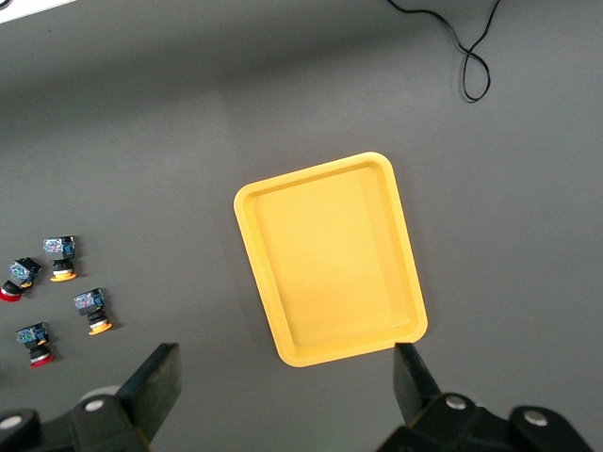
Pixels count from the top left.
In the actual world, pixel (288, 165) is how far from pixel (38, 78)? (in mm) 462 millimetres
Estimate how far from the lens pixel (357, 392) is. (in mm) 679 millimetres
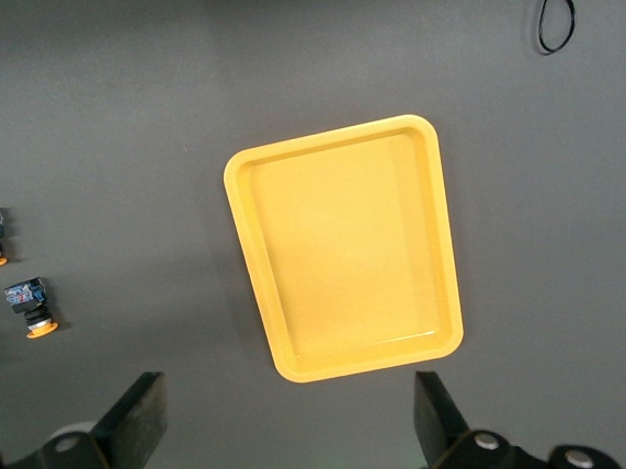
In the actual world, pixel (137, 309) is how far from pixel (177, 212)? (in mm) 161 millimetres
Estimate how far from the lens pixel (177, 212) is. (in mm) 571 millimetres
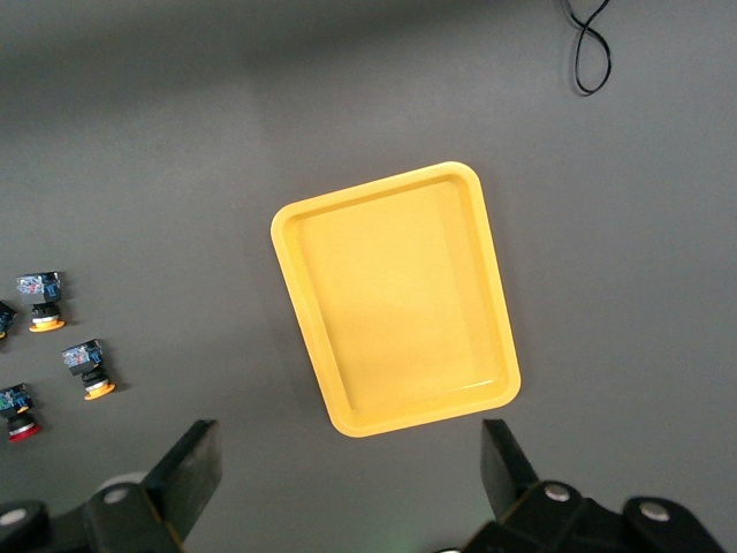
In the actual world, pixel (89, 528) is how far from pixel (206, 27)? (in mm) 585 millimetres
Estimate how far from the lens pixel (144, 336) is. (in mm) 636 millimetres
